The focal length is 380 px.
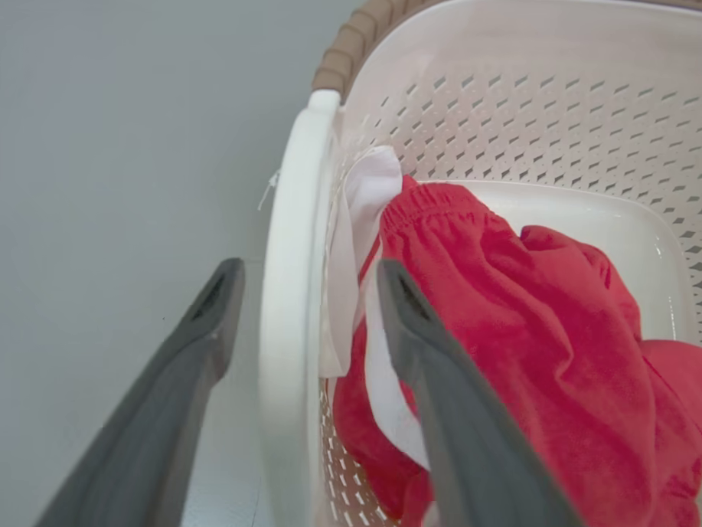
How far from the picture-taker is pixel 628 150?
0.703 ft

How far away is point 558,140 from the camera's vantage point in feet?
0.691

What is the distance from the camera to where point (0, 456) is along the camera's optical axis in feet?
0.620

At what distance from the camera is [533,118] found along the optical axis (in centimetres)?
19.6

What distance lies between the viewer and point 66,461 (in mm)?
196

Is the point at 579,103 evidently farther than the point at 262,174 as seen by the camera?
No

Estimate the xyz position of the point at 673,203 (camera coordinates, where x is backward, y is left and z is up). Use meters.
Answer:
(-0.235, -0.186, 0.035)

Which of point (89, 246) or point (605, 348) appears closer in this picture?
point (605, 348)

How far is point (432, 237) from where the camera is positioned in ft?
0.493

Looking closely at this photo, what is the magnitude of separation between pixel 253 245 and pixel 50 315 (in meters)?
0.132

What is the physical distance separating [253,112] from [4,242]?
0.597 feet

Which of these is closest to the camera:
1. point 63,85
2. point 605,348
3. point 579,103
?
point 605,348

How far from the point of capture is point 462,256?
0.150 m

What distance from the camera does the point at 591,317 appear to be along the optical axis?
14.4 centimetres

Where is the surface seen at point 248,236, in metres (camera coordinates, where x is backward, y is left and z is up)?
(-0.235, 0.066, 0.018)

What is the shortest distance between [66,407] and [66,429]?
13 mm

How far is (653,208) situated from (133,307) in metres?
0.322

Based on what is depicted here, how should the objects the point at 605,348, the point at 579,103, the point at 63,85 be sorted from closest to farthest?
the point at 605,348
the point at 579,103
the point at 63,85

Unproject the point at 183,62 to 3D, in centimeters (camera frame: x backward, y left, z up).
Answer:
(-24.2, 11.6, 14.1)

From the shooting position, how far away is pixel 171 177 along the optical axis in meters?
0.230

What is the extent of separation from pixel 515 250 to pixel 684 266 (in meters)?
0.161

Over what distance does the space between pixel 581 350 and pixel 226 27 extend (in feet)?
0.931

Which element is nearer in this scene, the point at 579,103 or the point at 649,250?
the point at 579,103
